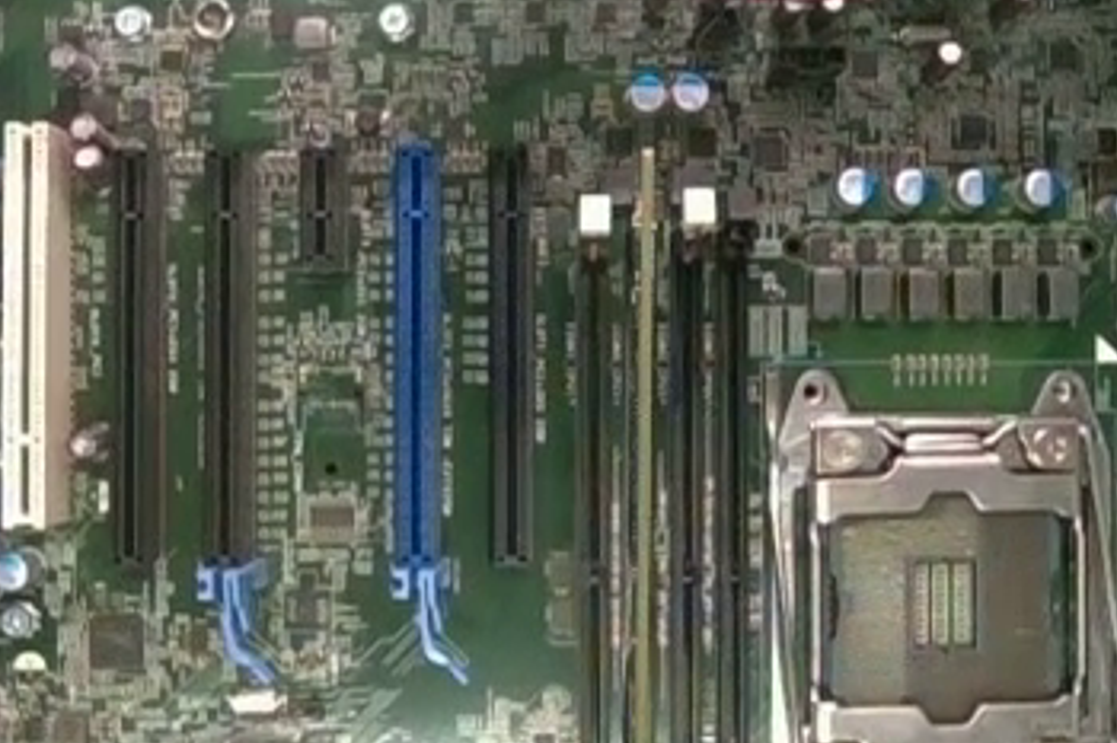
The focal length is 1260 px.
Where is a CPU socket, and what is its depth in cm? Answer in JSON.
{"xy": [952, 658], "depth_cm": 27.7}
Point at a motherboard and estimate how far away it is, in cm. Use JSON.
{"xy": [486, 377], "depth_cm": 27.9}
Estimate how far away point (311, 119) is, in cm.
28.0
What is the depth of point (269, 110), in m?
0.28
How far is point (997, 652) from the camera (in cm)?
27.8
